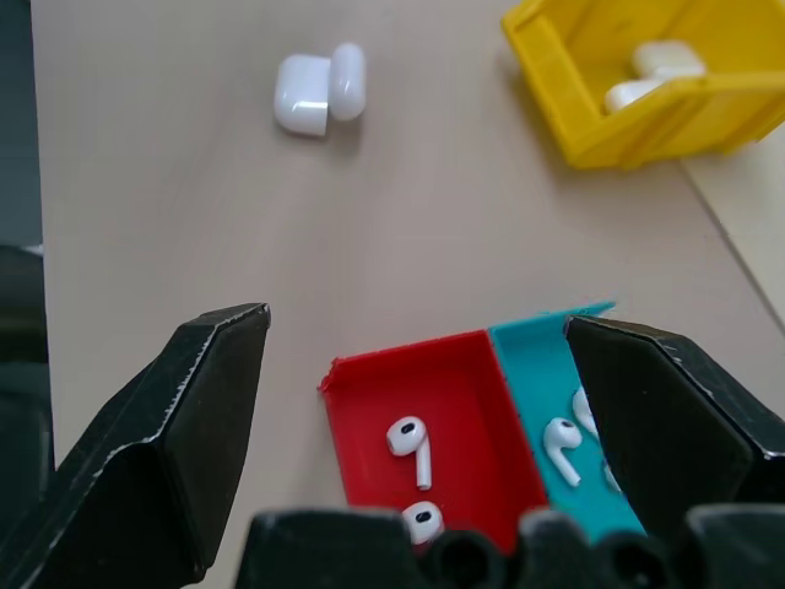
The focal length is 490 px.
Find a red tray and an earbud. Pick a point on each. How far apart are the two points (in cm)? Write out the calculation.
Red tray: at (445, 381), depth ≈ 22.5 cm
Earbud: at (559, 436), depth ≈ 21.7 cm
Offset across the image ≈ 5.6 cm
Depth offset = 22.5 - 21.7 = 0.8 cm
Total distance = sqrt(offset across the image^2 + depth offset^2) = sqrt(5.6^2 + 0.8^2) = 5.7 cm
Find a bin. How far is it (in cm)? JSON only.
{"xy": [577, 33], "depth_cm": 32.9}
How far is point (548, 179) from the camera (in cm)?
29.6
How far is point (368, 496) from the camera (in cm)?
19.8
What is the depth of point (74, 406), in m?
0.190
